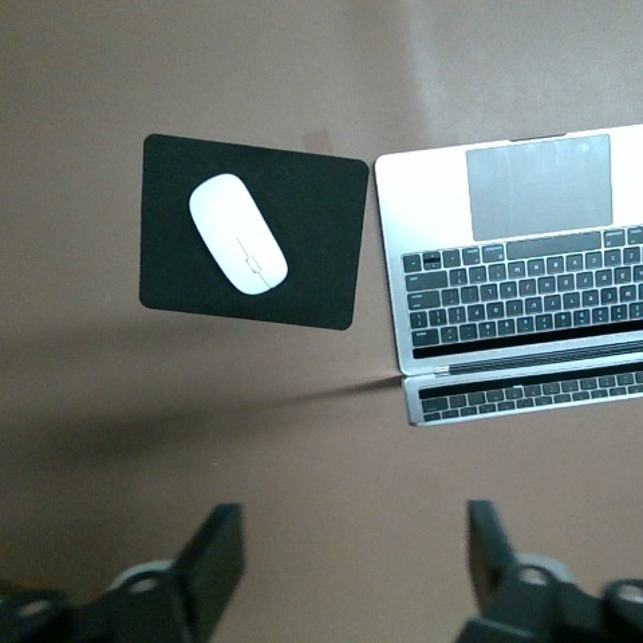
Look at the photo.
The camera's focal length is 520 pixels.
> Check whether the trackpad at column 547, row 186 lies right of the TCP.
Yep.
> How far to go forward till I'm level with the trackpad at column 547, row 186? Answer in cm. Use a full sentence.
The forward offset of the trackpad at column 547, row 186 from the gripper's fingertips along the gripper's pointing direction is 33.7 cm.
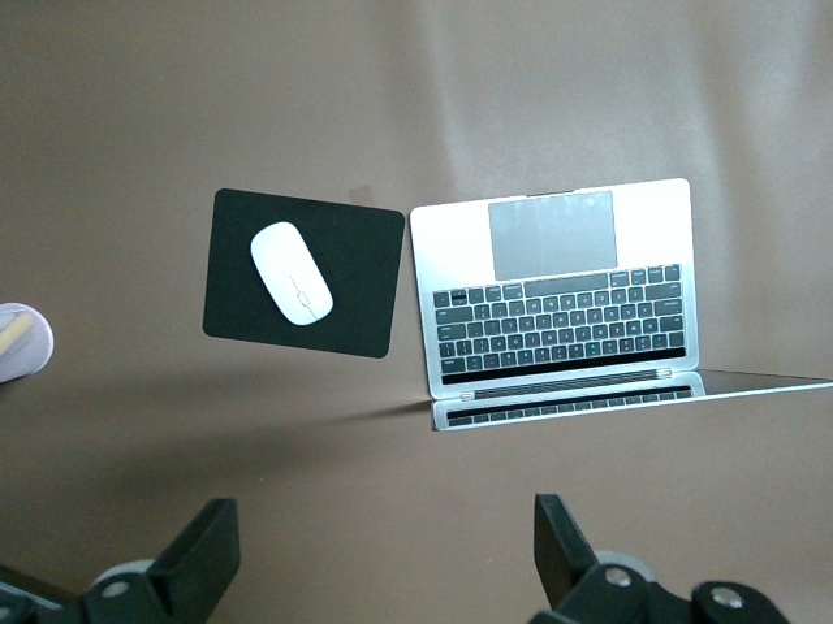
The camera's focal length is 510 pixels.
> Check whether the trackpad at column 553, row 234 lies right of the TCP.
Yep.
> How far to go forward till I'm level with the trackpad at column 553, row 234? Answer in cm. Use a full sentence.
The forward offset of the trackpad at column 553, row 234 from the gripper's fingertips along the gripper's pointing direction is 39.2 cm.
